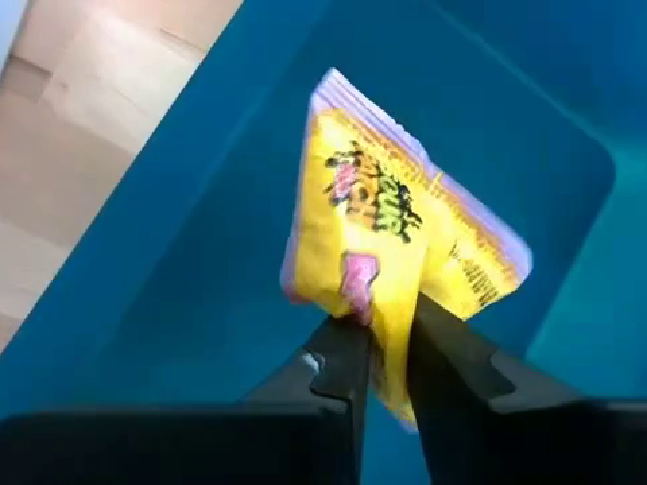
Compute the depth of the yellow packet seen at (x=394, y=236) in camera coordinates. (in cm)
9.1
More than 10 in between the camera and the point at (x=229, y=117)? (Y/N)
N.
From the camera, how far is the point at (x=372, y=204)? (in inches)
3.6
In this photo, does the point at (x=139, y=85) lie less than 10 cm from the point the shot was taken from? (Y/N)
N.
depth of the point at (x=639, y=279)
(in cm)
17.8
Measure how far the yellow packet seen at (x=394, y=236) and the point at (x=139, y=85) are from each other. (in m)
0.136
